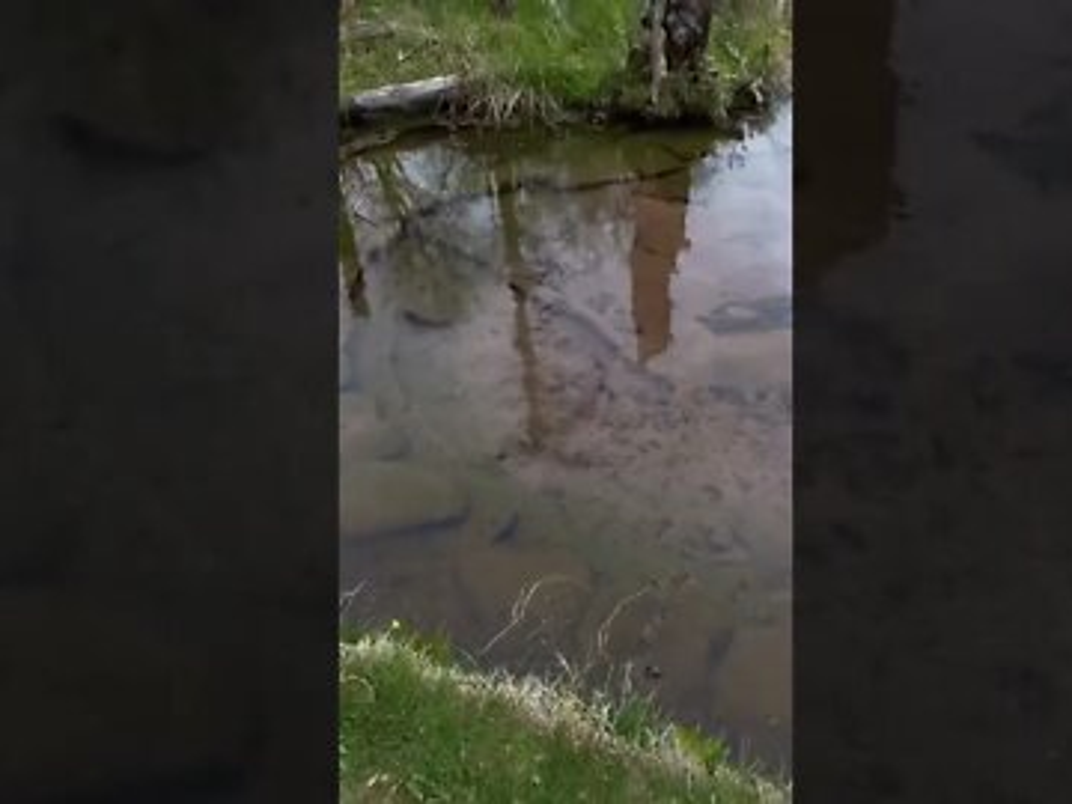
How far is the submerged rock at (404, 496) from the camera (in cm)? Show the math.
Edge pixels: (340, 508), (467, 494)
Physical size ≈ 26.7 cm
Apparent size = √((467 - 340)² + (508 - 494)²) = 128 px
Focal length ≈ 2050 px
Depth = focal length · physical size / apparent size = 2050 · 26.7 / 128 = 427.6 cm
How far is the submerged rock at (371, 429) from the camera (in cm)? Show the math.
Edge pixels: (339, 437), (411, 437)
Physical size ≈ 15.8 cm
Apparent size = 411 - 339 = 72 px
Depth = focal length · physical size / apparent size = 2050 · 15.8 / 72 = 449.9 cm
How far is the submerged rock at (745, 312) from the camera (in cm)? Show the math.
Edge pixels: (700, 321), (792, 309)
Physical size ≈ 23.3 cm
Apparent size = √((792 - 700)² + (321 - 309)²) = 93 px
Depth = focal length · physical size / apparent size = 2050 · 23.3 / 93 = 513.6 cm
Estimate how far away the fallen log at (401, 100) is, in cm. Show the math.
Edge pixels: (341, 110), (460, 88)
Physical size ≈ 39.4 cm
Apparent size = √((460 - 341)² + (110 - 88)²) = 121 px
Depth = focal length · physical size / apparent size = 2050 · 39.4 / 121 = 667.5 cm
